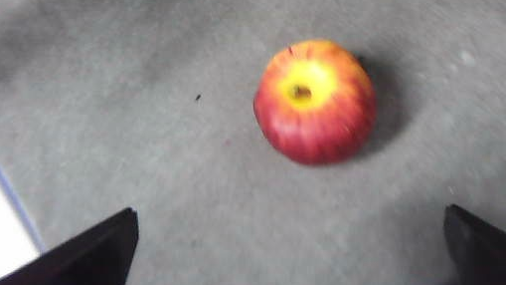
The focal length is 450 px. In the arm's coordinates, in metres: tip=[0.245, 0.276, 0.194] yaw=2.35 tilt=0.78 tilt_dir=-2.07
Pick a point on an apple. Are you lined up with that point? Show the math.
Apple: at (315, 99)
Where the gripper would land if lowered vertically: (365, 258)
Offset right in the picture ≈ -0.015 m
Offset up in the picture ≈ 0.078 m
Picture right, in the arm's axes = (cos(yaw), sin(yaw)) = (cos(2.35), sin(2.35)) = (-0.703, 0.711)
Picture up, in the arm's axes = (-sin(yaw), cos(yaw)) = (-0.711, -0.703)
Move = offset right × picture right + offset up × picture up = -0.015 × (-0.703, 0.711) + 0.078 × (-0.711, -0.703) = (-0.045, -0.065) m
New position = tip + move = (0.245, 0.276) + (-0.045, -0.065) = (0.200, 0.211) m
Distance to move = √((-0.045)² + (-0.065)²) = 0.079 m
Lined up (within 0.02 m)? 0.079 ≥ 0.02, so no
